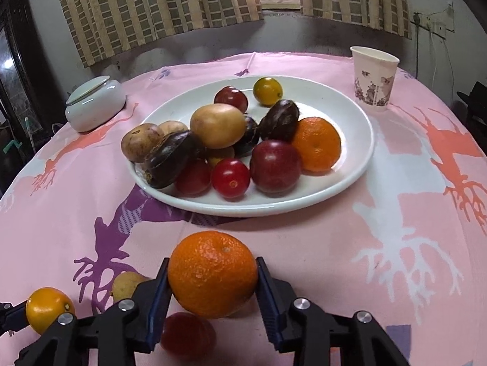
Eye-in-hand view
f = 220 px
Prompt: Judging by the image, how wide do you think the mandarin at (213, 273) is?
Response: 4.5 cm

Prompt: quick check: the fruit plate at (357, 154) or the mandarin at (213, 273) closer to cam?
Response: the mandarin

